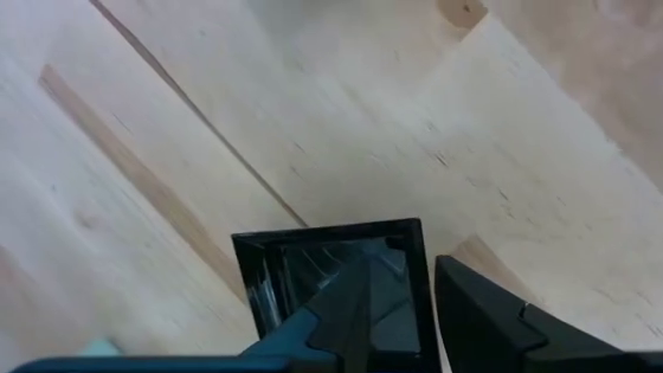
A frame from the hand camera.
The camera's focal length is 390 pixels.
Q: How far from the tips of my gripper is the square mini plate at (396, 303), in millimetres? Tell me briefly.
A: The separation between the fingertips and the square mini plate at (396, 303) measures 19 mm.
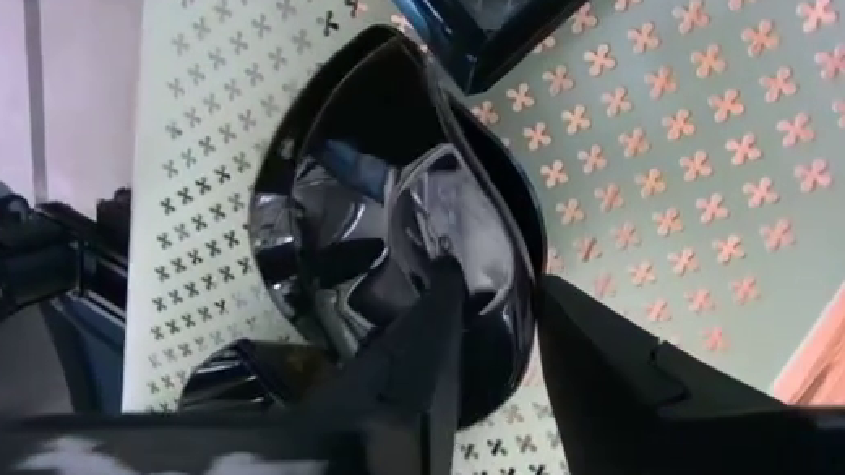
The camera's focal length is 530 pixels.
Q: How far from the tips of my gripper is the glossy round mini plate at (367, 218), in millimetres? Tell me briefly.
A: The separation between the fingertips and the glossy round mini plate at (367, 218) measures 41 mm.
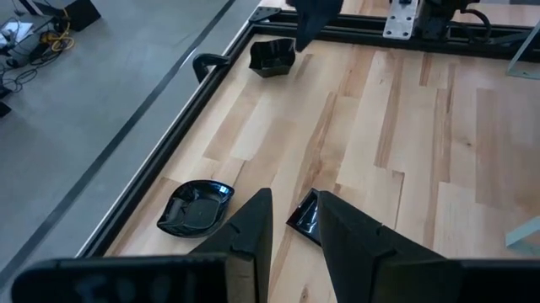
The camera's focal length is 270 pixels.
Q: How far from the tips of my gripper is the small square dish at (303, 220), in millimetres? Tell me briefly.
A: The separation between the fingertips and the small square dish at (303, 220) measures 257 mm.
